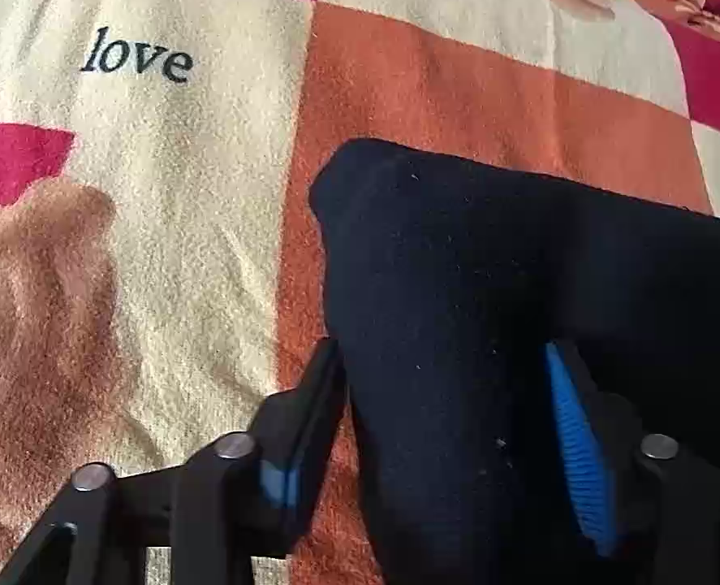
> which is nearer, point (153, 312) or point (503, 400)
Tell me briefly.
Point (503, 400) is closer.
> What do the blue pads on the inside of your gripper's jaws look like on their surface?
They have a ribbed surface with fine parallel ridges.
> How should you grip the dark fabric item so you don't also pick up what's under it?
Pinch it gently and lift straight up.
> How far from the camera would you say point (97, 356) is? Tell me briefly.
About 13.4 cm from the camera.
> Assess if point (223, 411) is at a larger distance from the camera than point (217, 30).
No
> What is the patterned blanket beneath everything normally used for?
It is normally used to cover a bed or keep someone warm.
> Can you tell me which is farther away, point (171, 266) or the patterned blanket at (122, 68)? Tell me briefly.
I'd go with the patterned blanket at (122, 68).
